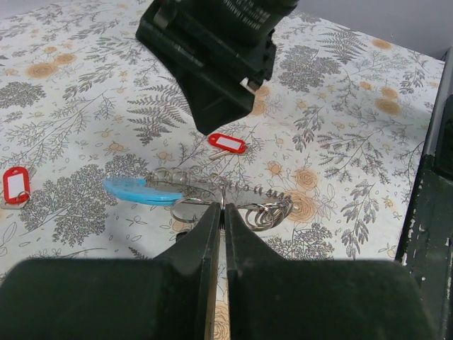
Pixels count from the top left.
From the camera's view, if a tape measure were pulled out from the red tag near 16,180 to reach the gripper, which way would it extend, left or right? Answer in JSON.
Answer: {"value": "right"}
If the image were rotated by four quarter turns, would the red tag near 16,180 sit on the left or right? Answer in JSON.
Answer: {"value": "left"}
